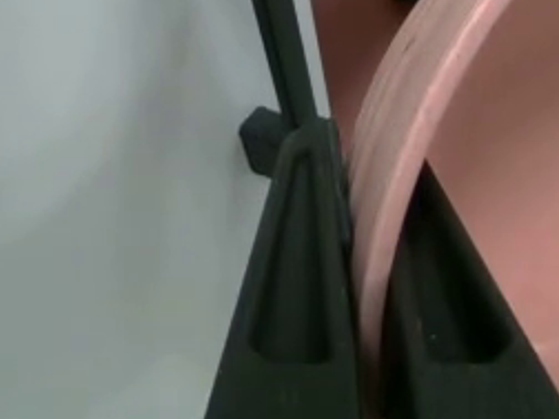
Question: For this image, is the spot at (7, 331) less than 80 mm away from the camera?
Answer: no

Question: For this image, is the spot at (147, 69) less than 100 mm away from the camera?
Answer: no

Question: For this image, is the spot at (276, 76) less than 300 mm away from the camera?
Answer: yes

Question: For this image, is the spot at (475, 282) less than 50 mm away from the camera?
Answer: no

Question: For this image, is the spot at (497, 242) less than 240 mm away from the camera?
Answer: yes

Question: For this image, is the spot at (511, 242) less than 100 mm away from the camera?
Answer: no

